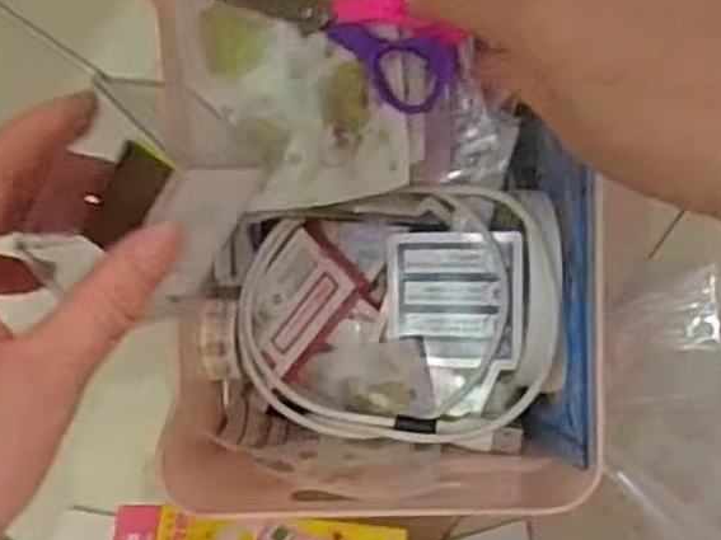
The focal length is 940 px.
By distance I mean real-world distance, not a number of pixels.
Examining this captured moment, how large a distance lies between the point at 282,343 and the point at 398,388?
0.055 m

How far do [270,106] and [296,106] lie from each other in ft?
0.038

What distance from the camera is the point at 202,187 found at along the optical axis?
29.0 centimetres

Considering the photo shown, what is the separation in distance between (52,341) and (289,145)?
164mm

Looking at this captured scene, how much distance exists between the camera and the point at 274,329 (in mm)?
414

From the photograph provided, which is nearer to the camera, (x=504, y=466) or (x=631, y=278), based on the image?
(x=504, y=466)

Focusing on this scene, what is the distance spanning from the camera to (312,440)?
16.45 inches

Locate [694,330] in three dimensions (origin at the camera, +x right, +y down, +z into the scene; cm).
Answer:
(15.1, 2.8, 42.8)

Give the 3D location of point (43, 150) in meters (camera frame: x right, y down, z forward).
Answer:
(-0.094, -0.035, 0.283)

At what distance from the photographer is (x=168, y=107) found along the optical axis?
38.2 centimetres

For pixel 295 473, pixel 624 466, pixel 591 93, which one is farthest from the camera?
pixel 624 466

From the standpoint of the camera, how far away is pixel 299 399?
16.35 inches

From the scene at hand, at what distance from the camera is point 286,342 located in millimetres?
412

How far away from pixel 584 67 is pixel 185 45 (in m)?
0.187

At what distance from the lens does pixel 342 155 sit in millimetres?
389

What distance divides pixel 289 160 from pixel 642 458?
8.03 inches

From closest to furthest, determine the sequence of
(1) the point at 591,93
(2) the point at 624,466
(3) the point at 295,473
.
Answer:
(1) the point at 591,93
(3) the point at 295,473
(2) the point at 624,466

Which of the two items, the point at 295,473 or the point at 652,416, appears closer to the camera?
the point at 295,473

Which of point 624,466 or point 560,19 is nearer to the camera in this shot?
point 560,19

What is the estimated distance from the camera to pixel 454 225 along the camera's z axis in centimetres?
41.4

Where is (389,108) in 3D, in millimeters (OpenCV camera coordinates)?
(11, -61, 366)

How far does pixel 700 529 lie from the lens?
0.411 meters

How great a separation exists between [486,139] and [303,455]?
153 millimetres
